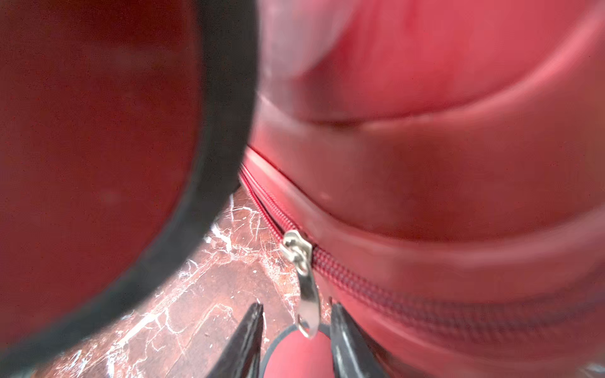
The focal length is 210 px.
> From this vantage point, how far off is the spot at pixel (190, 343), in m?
0.195 m
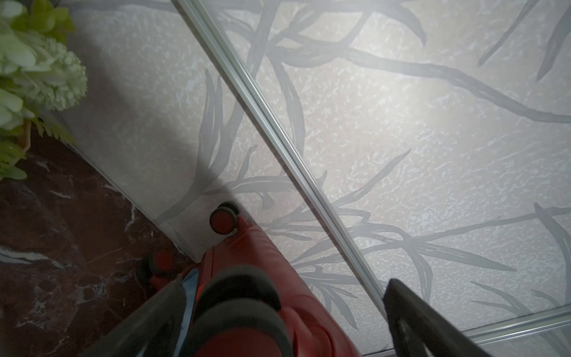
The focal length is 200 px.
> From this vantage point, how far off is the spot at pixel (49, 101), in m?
0.193 m
